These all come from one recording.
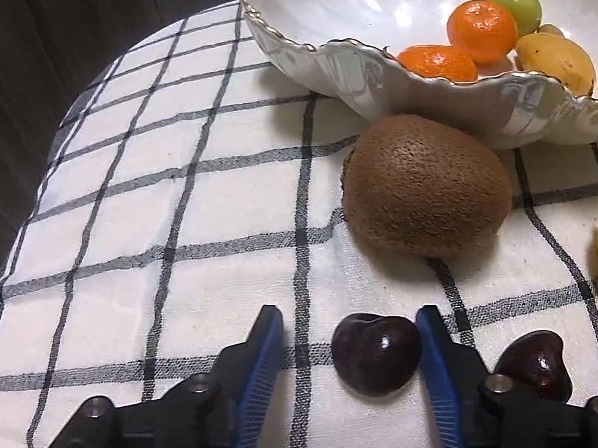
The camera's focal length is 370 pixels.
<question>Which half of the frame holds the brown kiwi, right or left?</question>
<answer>right</answer>
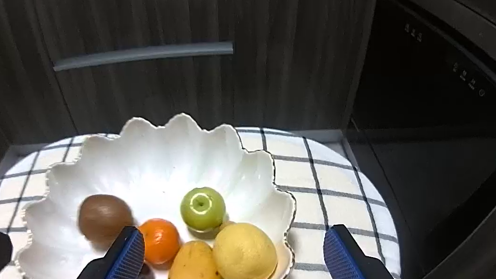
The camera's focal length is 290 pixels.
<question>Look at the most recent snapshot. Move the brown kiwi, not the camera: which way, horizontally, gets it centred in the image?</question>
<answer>right</answer>
